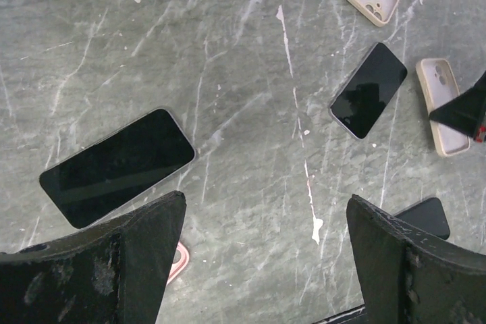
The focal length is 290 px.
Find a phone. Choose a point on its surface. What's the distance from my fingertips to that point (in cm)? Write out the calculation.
Where the fingertips would meet: pixel (264, 198), depth ≈ 14.9 cm
Phone: pixel (97, 180), depth ≈ 30.6 cm
Forward = object depth - fingertip depth = 30.6 - 14.9 = 15.7 cm
Right of the fingertips ≈ -18.4 cm
Down from the fingertips ≈ 0.0 cm
Total distance = √(forward² + right² + down²) = √(15.7² + (-18.4)² + 0.0²) = 24.2 cm
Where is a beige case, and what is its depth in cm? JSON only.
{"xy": [439, 86], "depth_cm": 45.9}
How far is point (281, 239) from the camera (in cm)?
37.8
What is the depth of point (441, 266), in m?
0.064
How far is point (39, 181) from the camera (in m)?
0.291
